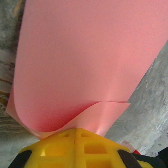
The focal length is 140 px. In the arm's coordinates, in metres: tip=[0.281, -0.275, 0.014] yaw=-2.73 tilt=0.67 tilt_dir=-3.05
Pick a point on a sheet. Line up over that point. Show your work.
Sheet: pixel (91, 52)
Going straight down, the gripper lands at: (72, 134)
Gap right in the image ≈ 0.011 m
Gap up in the image ≈ 0.056 m
Image right, in the arm's axes = (cos(yaw), sin(yaw)) = (cos(-2.73), sin(-2.73)) = (-0.916, -0.400)
Image up, in the arm's axes = (-sin(yaw), cos(yaw)) = (0.400, -0.916)
Move = gap right × image right + gap up × image up = 0.011 × (-0.916, -0.400) + 0.056 × (0.400, -0.916) = (0.012, -0.056) m
New position = tip + move = (0.281, -0.275) + (0.012, -0.056) = (0.293, -0.331) m
Distance to move = √(0.012² + (-0.056)²) = 0.057 m
Lined up already (within 0.02 m)? 0.057 ≥ 0.02, so no
